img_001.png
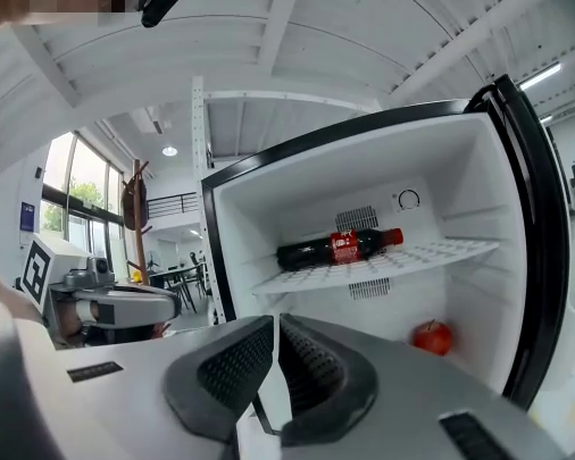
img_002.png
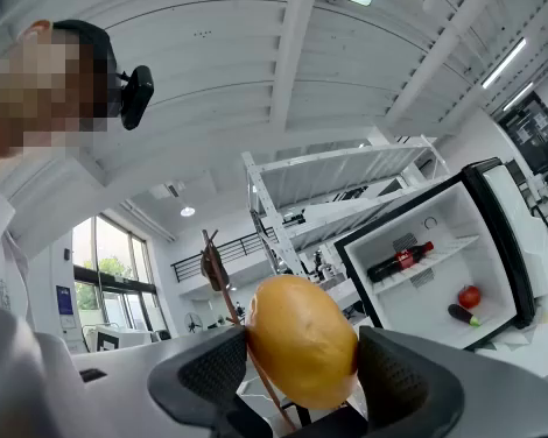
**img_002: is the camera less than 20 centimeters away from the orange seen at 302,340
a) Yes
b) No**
a) Yes

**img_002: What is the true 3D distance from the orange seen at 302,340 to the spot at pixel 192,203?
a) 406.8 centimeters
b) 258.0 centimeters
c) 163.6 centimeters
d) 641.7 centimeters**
d) 641.7 centimeters

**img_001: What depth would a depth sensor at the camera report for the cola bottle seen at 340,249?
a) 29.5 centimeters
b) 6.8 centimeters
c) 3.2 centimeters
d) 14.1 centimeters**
a) 29.5 centimeters

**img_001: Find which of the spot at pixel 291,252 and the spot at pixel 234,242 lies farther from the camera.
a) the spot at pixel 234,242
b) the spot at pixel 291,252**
b) the spot at pixel 291,252

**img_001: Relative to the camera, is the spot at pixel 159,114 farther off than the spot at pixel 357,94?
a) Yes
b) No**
a) Yes

